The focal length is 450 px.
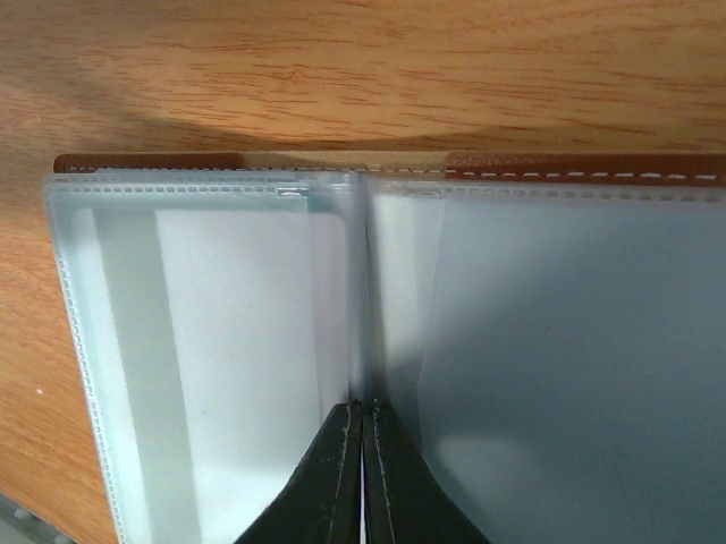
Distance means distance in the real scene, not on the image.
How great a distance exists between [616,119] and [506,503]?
0.225 feet

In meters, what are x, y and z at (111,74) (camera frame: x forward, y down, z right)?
(0.104, -0.046, -0.058)

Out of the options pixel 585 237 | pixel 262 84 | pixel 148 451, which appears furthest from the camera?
pixel 148 451

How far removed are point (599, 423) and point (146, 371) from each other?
0.304 ft

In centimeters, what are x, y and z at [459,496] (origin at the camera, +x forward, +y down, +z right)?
(8.6, 4.4, 1.9)

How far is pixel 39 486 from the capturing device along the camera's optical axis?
17.6 cm

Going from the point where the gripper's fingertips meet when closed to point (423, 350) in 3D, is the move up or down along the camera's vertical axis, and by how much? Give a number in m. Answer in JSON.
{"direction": "up", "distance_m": 0.019}

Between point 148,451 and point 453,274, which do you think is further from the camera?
point 148,451

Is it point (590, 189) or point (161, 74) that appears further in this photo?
point (161, 74)

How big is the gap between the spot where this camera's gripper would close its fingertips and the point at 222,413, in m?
0.03

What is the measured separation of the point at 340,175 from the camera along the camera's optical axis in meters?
0.08

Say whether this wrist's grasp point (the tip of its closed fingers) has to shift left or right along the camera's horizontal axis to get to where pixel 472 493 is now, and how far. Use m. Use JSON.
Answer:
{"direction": "right", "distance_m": 0.021}

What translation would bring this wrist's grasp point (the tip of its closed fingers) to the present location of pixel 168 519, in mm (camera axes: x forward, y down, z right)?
(19, 31, -50)

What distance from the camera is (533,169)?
0.233 ft

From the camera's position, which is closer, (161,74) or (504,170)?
(504,170)

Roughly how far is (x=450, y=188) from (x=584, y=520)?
62mm

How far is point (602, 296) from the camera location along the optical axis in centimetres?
6.6

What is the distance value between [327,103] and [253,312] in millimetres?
43

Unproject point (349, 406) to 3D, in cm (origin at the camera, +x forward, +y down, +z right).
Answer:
(8.7, 2.7, -0.2)

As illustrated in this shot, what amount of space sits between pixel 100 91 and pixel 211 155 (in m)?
0.04

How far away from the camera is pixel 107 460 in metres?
0.12

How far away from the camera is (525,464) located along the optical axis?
0.256ft

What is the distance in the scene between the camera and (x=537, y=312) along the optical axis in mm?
70

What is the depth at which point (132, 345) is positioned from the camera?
0.10 meters

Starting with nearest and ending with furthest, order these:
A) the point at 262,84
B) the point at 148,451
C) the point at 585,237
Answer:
the point at 585,237 < the point at 262,84 < the point at 148,451

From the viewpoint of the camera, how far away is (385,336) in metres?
0.08

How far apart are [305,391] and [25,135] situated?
0.354 ft
